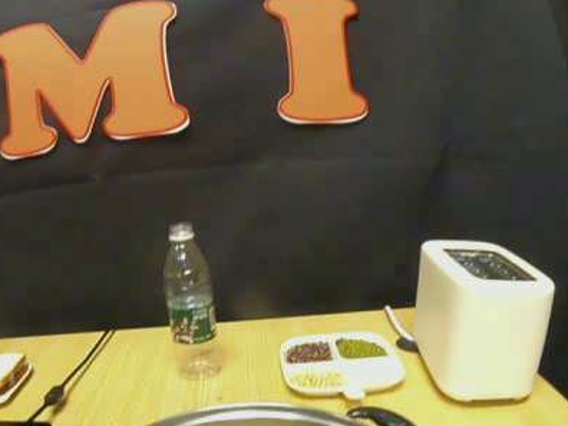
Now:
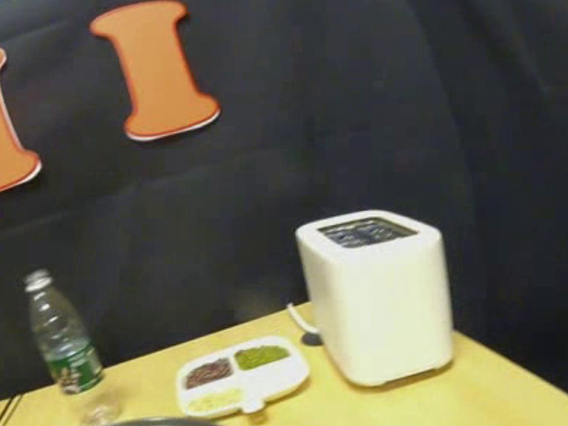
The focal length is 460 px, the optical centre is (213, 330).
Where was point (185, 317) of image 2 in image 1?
[285, 292]
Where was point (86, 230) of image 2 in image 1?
[214, 191]
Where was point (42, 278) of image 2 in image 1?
[184, 231]
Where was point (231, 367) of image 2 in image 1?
[332, 353]
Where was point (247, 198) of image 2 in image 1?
[371, 198]
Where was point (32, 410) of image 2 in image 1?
[126, 348]
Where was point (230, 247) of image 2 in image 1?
[343, 238]
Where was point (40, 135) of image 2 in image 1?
[194, 93]
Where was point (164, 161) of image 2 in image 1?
[304, 145]
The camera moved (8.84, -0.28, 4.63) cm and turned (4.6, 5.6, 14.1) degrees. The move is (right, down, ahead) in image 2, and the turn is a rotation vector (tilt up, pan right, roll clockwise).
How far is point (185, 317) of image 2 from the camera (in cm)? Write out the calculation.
Match in image 1: (285, 292)
Lens distortion: too large to triangulate
Depth by eye ≈ 81.7 cm
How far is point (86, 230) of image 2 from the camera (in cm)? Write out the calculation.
Match in image 1: (214, 191)
Lens distortion: too large to triangulate
Depth by eye ≈ 74.1 cm
